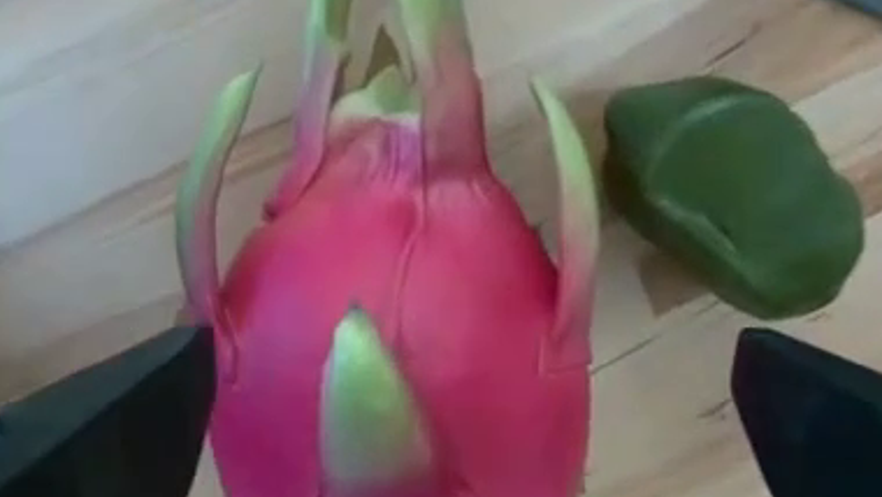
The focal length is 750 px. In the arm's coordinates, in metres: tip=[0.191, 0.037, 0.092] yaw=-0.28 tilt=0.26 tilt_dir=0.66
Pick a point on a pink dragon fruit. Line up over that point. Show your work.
Pink dragon fruit: at (395, 310)
Spot straight below the gripper: (455, 314)
Offset right in the picture ≈ -0.011 m
Offset up in the picture ≈ 0.001 m
Picture right, in the arm's axes = (cos(yaw), sin(yaw)) = (cos(-0.28), sin(-0.28)) = (0.961, -0.276)
Picture up, in the arm's axes = (-sin(yaw), cos(yaw)) = (0.276, 0.961)
Move = offset right * picture right + offset up * picture up = -0.011 * (0.961, -0.276) + 0.001 * (0.276, 0.961) = (-0.010, 0.004) m
New position = tip + move = (0.191, 0.037) + (-0.010, 0.004) = (0.181, 0.041) m
Distance to move = sqrt((-0.010)^2 + 0.004^2) = 0.011 m
Already lined up (within 0.02 m)? 0.011 < 0.02, so yes
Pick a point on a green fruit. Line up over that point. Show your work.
Green fruit: at (725, 186)
Spot straight below the gripper: (455, 314)
Offset right in the picture ≈ 0.077 m
Offset up in the picture ≈ 0.019 m
Picture right, in the arm's axes = (cos(yaw), sin(yaw)) = (cos(-0.28), sin(-0.28)) = (0.961, -0.276)
Picture up, in the arm's axes = (-sin(yaw), cos(yaw)) = (0.276, 0.961)
Move = offset right * picture right + offset up * picture up = 0.077 * (0.961, -0.276) + 0.019 * (0.276, 0.961) = (0.079, -0.003) m
New position = tip + move = (0.191, 0.037) + (0.079, -0.003) = (0.270, 0.034) m
Distance to move = sqrt(0.079^2 + (-0.003)^2) = 0.079 m
Already lined up (within 0.02 m)? 0.079 >= 0.02, so no
